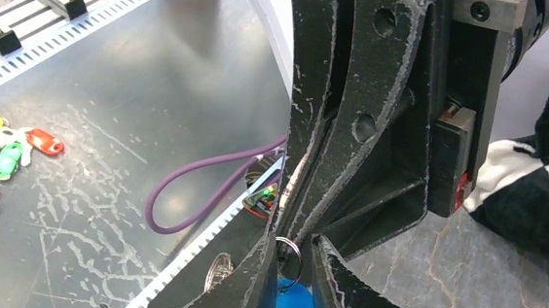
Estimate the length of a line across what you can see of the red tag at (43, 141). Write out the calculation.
Actual size ≈ 4.8 cm
Endpoints: (27, 131), (60, 152)
Size in the image = √((60 − 27)² + (152 − 131)²) = 39 px
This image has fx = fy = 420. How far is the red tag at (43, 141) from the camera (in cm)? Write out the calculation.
Distance = focal length × actual size ÷ size in the image = 420 × 4.8 ÷ 39 = 51.7 cm
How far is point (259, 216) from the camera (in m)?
0.494
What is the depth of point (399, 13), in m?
0.115
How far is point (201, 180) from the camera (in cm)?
51.4
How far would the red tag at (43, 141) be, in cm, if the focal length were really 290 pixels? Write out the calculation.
Distance = focal length × actual size ÷ size in the image = 290 × 4.8 ÷ 39 = 35.7 cm
